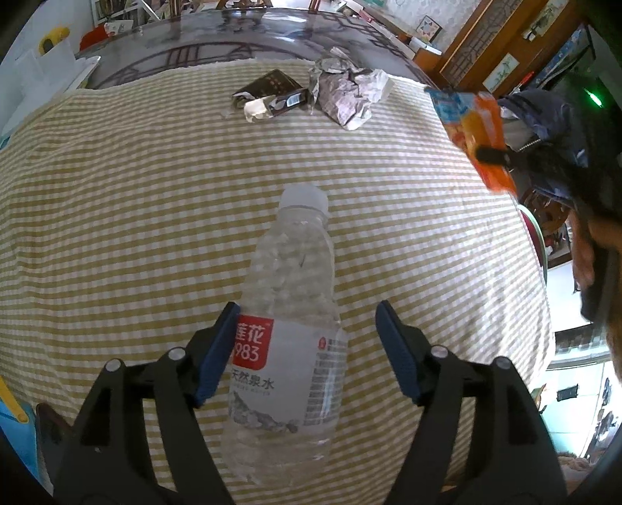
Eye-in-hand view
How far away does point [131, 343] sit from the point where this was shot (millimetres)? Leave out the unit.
119
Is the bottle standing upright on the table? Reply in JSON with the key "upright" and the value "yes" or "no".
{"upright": "no"}
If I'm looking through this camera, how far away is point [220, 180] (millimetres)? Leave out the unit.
173
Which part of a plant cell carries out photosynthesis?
Photosynthesis takes place in the chloroplasts.
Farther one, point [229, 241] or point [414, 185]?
point [414, 185]
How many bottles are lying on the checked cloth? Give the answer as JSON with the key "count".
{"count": 1}
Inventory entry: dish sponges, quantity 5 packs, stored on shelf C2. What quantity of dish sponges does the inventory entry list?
The entry lists 5 packs of dish sponges.
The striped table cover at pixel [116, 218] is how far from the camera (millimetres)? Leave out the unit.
142
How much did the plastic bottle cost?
The photo doesn't show what the bottle cost, so I can't tell.
